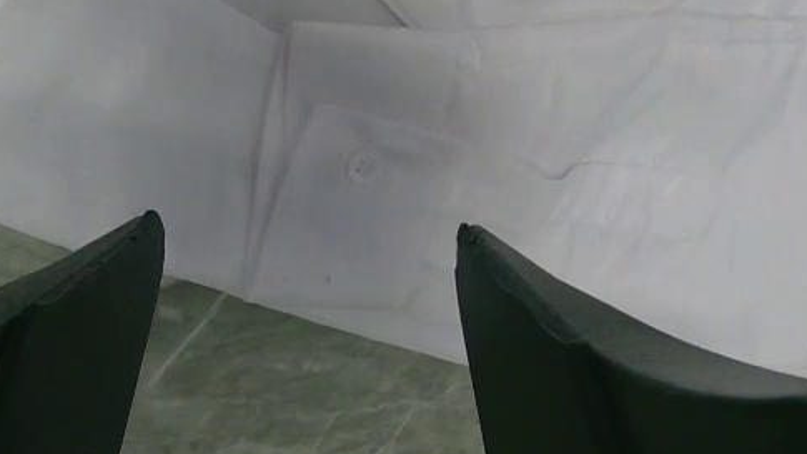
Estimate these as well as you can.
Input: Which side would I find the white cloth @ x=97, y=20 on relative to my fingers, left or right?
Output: Left, no doubt.
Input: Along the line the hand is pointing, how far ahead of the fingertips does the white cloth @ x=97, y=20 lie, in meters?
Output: About 0.065 m, forward only.
